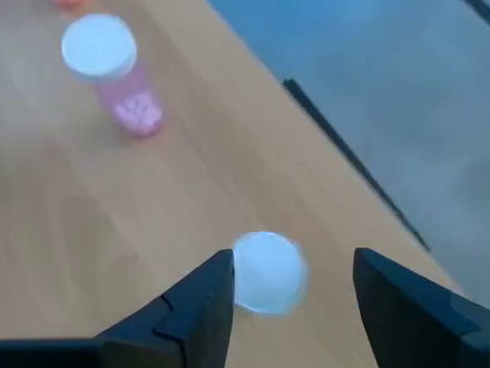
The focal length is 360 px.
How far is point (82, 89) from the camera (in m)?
0.20
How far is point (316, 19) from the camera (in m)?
1.38
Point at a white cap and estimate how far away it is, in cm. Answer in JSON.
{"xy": [98, 46], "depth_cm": 13.6}
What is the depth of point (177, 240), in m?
0.18
